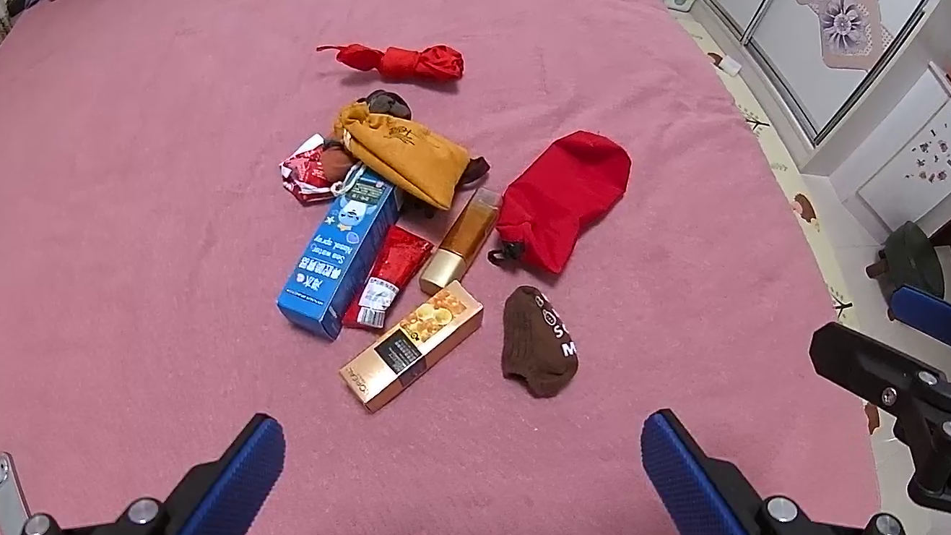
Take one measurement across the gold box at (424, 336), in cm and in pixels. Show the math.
Real size ≈ 12.4 cm
Edge pixels: (354, 394), (473, 297)
Size in pixels = sqrt((473 - 354)^2 + (394 - 297)^2) = 154 px
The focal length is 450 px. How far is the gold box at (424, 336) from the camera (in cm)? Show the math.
Distance from the camera = focal length * real size / size in pixels = 450 * 12.4 / 154 = 36.2 cm
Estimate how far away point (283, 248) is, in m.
0.41
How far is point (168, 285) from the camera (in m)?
0.39
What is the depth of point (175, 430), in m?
0.33
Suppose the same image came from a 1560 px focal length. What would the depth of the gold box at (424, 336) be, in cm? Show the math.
Distance from the camera = focal length * real size / size in pixels = 1560 * 12.4 / 154 = 125.6 cm
